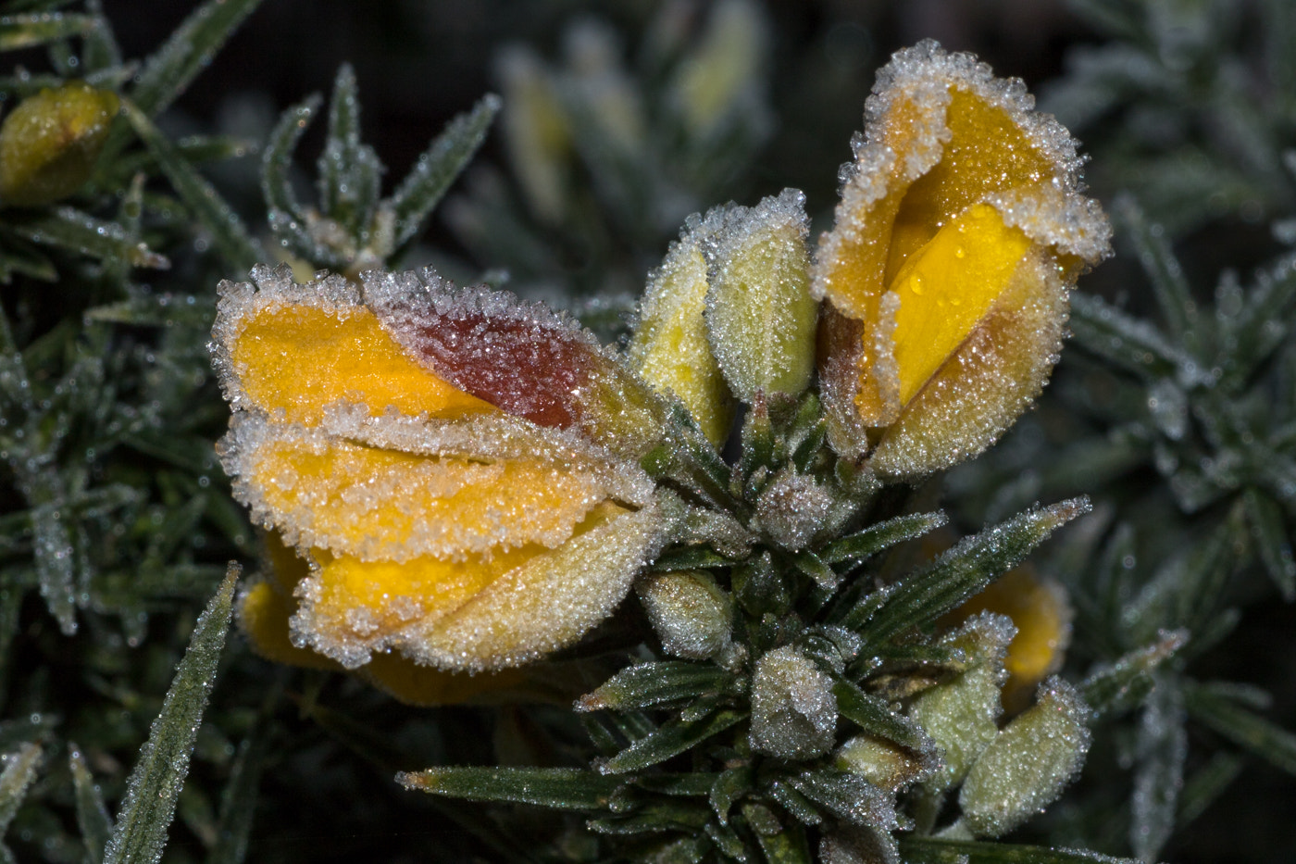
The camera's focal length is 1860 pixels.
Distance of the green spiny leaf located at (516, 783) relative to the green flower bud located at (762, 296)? About 20 mm
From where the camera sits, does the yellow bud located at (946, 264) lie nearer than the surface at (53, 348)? Yes
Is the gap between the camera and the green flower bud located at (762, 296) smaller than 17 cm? Yes
